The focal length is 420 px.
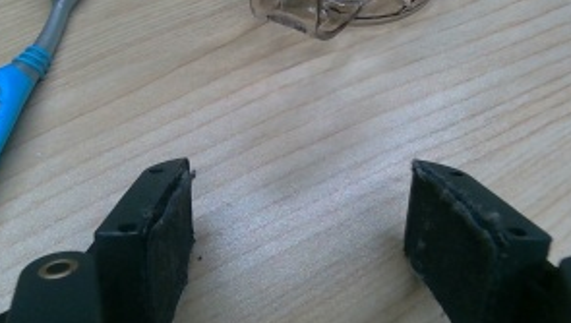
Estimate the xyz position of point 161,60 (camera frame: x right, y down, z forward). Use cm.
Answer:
(-4.1, -3.3, 13.8)

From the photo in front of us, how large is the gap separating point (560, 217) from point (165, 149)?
4.31 inches

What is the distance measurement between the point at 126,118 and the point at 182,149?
2.1cm

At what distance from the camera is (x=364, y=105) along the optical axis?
0.132 metres

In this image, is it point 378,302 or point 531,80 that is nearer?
point 378,302

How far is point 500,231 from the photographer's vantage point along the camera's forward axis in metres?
0.068

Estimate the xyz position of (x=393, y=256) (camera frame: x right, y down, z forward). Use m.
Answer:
(0.027, 0.024, 0.107)

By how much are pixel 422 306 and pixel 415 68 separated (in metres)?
0.077

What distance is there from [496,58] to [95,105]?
13.2 cm

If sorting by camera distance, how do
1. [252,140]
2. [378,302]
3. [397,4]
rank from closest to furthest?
[378,302] < [252,140] < [397,4]

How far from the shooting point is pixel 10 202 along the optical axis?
0.355 feet

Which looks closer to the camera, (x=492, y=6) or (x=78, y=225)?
(x=78, y=225)

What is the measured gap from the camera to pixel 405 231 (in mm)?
108

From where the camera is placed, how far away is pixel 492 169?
0.122 meters

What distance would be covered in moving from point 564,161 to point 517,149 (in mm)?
13

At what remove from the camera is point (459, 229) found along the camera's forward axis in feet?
0.246

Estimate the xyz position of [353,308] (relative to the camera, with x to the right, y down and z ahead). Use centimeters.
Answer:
(1.6, 3.5, 10.0)

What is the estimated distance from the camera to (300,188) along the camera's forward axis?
0.116 metres

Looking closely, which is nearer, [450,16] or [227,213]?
[227,213]

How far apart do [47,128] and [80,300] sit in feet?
0.275

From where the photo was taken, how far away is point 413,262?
104 mm

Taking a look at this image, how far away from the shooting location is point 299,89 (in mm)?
134

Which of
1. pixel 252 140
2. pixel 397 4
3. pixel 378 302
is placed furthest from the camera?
pixel 397 4
